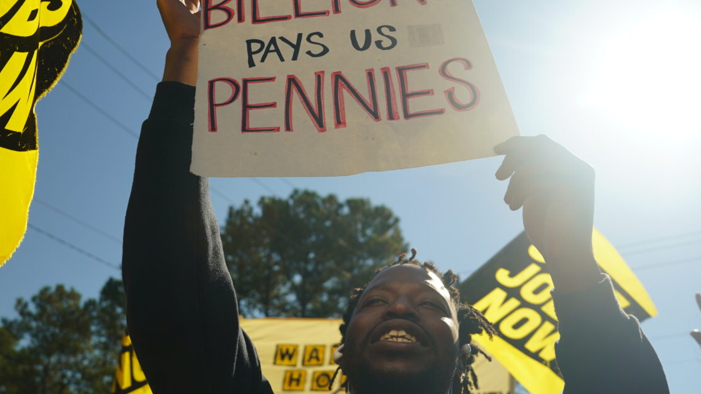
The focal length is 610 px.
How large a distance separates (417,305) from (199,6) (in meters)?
1.22

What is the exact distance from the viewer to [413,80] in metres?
1.71

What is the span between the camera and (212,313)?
1.52 meters

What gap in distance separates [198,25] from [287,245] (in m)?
25.7

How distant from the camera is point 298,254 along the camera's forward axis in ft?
89.5

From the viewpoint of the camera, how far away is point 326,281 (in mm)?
26802

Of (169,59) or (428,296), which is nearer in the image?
(169,59)

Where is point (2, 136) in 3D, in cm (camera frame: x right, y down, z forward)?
(-115, -20, 198)

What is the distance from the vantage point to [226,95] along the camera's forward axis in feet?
5.53

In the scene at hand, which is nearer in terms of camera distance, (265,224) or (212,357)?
(212,357)

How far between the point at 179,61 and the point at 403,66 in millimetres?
641

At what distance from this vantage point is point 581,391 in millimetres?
1507

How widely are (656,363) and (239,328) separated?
103cm

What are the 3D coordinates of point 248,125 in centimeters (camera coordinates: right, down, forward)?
(-28, -20, 167)

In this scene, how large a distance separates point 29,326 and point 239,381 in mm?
39644

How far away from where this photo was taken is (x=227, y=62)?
174 centimetres

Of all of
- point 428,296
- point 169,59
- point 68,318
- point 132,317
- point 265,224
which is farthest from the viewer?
point 68,318

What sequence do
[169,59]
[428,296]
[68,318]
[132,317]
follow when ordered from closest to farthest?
[132,317]
[169,59]
[428,296]
[68,318]

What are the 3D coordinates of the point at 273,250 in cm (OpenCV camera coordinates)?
(-341, 236, 2715)

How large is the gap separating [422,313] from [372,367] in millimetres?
289

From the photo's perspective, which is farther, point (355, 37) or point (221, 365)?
point (355, 37)

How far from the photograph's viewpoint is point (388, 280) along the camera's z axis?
2203 millimetres

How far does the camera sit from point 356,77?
5.68 ft
